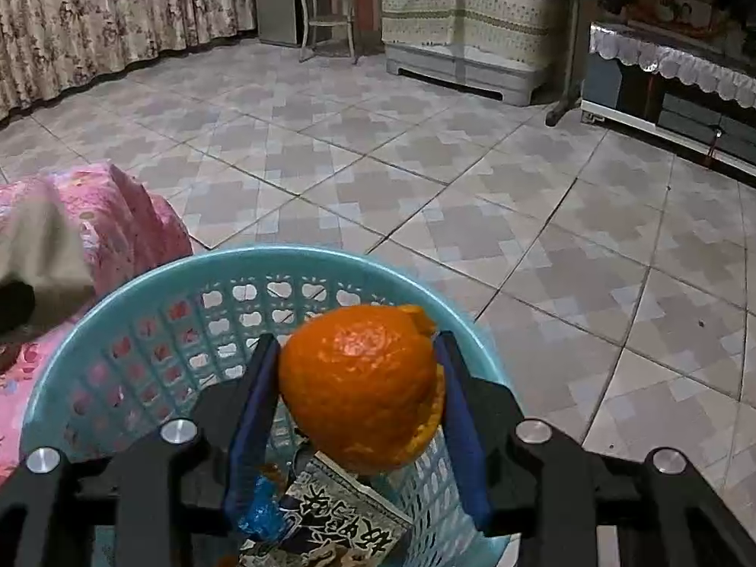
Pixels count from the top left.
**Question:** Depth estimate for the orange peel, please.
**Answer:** 94 millimetres or so.

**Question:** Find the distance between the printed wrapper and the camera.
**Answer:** Roughly 268 millimetres.

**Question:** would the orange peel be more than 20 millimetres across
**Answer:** Yes.

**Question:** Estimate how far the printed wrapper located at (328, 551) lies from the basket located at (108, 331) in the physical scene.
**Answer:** Somewhere around 210 millimetres.

